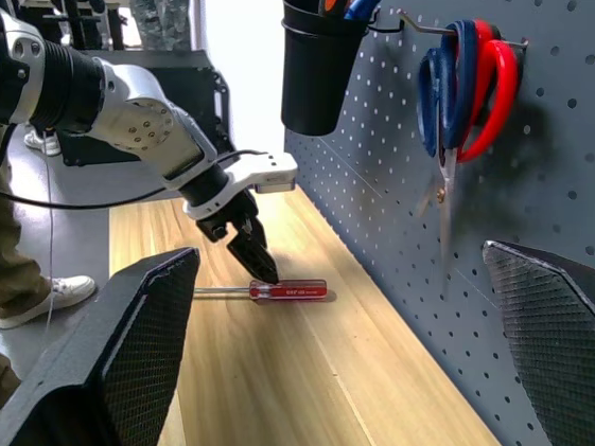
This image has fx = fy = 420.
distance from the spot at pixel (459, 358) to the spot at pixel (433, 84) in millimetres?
255 mm
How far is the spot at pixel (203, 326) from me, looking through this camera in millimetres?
432 mm
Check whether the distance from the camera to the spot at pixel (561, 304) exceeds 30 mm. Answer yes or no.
Yes
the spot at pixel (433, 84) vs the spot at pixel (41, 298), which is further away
The spot at pixel (41, 298)
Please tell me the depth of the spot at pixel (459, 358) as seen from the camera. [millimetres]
388 mm
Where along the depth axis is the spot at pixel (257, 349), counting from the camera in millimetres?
409 mm
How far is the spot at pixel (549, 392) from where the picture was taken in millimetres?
77 mm
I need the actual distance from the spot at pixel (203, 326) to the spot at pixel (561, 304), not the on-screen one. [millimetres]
398 mm
